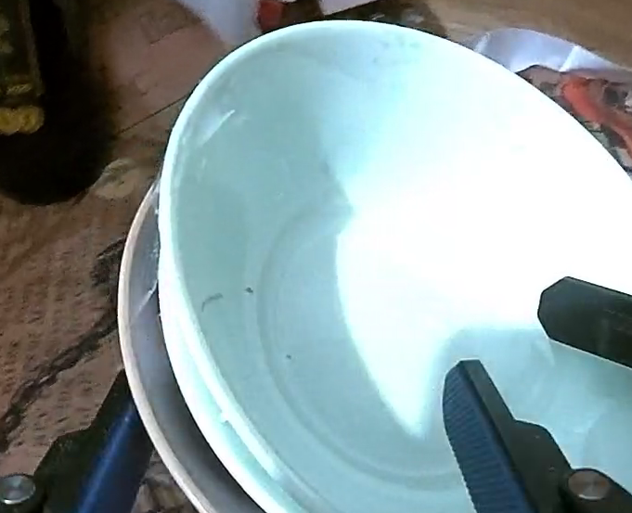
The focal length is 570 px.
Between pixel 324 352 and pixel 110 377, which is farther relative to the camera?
pixel 110 377

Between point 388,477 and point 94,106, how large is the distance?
0.776 ft

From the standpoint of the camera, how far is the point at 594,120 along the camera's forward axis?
0.460m

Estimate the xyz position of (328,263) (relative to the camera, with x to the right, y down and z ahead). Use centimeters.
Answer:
(0.3, 0.2, 15.4)

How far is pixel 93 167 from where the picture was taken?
285 mm

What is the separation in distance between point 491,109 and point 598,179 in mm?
40

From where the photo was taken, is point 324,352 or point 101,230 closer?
point 324,352

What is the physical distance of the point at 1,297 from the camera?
22.9 cm

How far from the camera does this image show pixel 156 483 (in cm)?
18.1

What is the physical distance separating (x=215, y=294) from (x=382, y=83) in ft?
0.256

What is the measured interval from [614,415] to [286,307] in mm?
93

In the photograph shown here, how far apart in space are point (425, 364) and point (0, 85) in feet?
0.707

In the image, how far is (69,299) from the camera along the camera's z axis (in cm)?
23.2

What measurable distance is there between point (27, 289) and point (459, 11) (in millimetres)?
408

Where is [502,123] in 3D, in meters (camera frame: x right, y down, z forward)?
(0.058, -0.040, 0.166)

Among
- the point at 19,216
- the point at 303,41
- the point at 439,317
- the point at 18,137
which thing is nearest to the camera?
the point at 303,41

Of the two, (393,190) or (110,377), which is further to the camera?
(110,377)

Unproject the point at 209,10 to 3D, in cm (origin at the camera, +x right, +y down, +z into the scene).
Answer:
(-5.8, -13.5, 28.8)

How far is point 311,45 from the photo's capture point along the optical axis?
0.137 metres

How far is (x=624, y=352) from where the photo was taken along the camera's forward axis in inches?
5.00

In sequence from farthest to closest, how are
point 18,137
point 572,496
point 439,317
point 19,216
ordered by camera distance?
1. point 19,216
2. point 18,137
3. point 439,317
4. point 572,496

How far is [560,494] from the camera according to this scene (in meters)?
0.075

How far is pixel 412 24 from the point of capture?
0.397m
